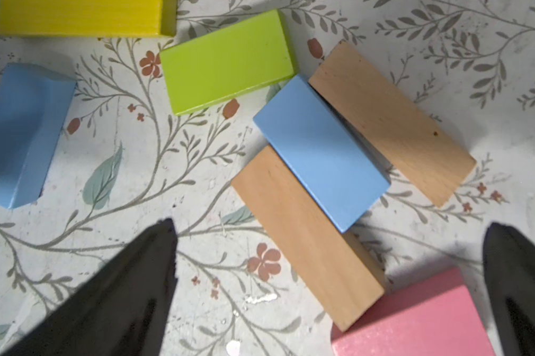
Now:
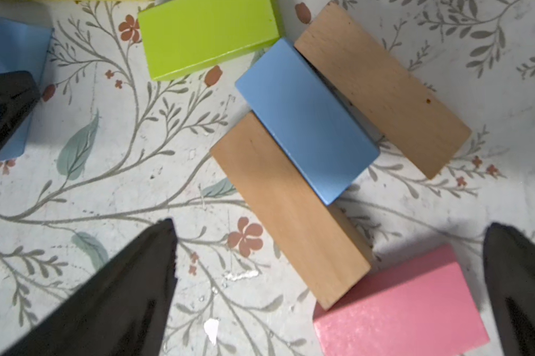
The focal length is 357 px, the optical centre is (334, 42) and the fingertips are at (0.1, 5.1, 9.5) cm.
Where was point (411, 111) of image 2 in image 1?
[419, 142]
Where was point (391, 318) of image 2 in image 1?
[404, 339]
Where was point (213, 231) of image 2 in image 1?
[233, 257]
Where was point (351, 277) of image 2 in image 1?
[366, 300]
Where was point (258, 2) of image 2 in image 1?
[273, 41]
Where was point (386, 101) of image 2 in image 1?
[395, 133]
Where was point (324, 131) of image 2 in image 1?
[337, 162]
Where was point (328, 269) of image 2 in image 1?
[343, 292]
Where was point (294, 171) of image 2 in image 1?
[310, 199]
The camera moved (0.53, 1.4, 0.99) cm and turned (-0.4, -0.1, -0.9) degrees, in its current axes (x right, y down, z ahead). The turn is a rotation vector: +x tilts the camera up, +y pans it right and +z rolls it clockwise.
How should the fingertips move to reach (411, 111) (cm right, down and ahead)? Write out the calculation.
In image 1: (419, 142)
Lens distortion: small, but non-square pixels can throw off triangulation
Depth ≈ 14.3 cm
Right of the camera ≈ 3.1 cm
Down from the camera ≈ 2.6 cm
Offset = (right, down, depth) − fingertips = (3.1, 2.6, 14.3) − (0.1, 5.1, 9.5) = (3.0, -2.5, 4.8) cm
Between the fingers? no
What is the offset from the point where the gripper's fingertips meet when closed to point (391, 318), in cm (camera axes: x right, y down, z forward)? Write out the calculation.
In image 1: (404, 339)
Lens distortion: small, but non-square pixels can throw off triangulation
Depth ≈ 13.6 cm
Right of the camera ≈ 2.2 cm
Down from the camera ≈ 9.9 cm
Offset = (right, down, depth) − fingertips = (2.2, 9.9, 13.6) − (0.1, 5.1, 9.5) = (2.1, 4.8, 4.1) cm
Between the fingers? no
